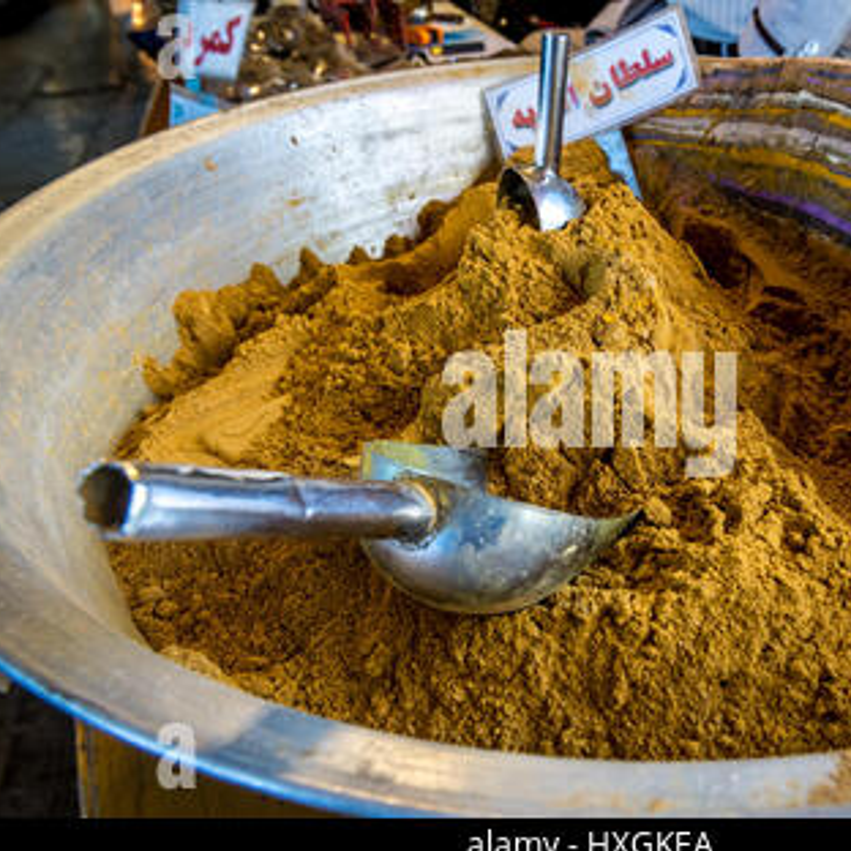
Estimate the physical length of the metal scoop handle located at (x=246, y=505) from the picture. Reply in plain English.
The estimate for the length of the metal scoop handle located at (x=246, y=505) is 13.1 cm.
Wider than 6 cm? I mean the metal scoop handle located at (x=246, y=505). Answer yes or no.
no
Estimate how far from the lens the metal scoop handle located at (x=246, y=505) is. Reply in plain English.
Measured from the camera, the metal scoop handle located at (x=246, y=505) is 49.9 cm away.
